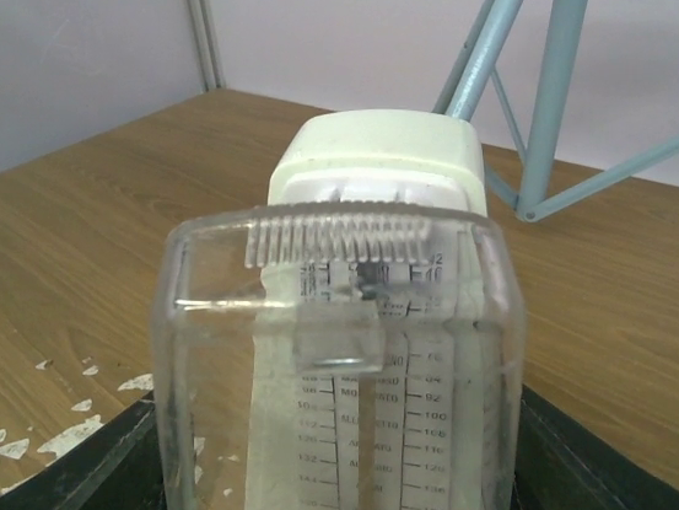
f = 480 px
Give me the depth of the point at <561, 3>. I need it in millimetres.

275

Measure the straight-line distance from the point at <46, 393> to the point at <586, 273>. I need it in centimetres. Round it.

38

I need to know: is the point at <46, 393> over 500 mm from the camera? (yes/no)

no

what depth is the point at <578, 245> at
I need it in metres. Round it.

0.38

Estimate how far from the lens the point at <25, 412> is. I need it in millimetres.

283

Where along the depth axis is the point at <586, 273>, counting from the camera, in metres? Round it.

0.36

